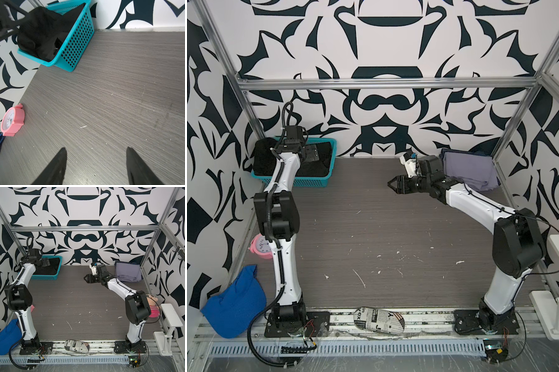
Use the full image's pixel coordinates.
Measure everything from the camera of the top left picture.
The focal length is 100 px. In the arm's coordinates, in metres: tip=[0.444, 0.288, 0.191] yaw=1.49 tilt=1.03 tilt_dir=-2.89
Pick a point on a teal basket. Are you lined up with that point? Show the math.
Teal basket: pixel (77, 41)
Going straight down, the gripper lands at: (133, 150)
Gap right in the image ~ -0.126 m
Gap up in the image ~ 0.326 m
Image right, in the arm's axes = (cos(yaw), sin(yaw)) = (cos(1.49), sin(1.49)) = (0.081, 0.997)
Image up, in the arm's axes = (-sin(yaw), cos(yaw)) = (-0.997, 0.081)
Move = gap right * image right + gap up * image up = -0.126 * (0.081, 0.997) + 0.326 * (-0.997, 0.081) = (-0.335, -0.099) m
Goal = tip + move = (0.444, 0.288) + (-0.335, -0.099) = (0.109, 0.189) m
Distance to move = sqrt((-0.335)**2 + (-0.099)**2) = 0.349 m
Lined up (within 0.02 m)? 0.349 >= 0.02, so no
